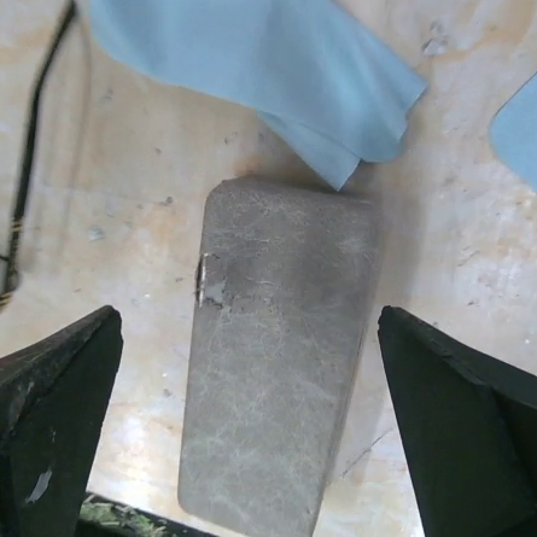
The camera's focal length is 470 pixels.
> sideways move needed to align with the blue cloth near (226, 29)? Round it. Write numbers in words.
left one centimetre
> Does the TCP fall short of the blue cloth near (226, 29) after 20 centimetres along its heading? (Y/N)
N
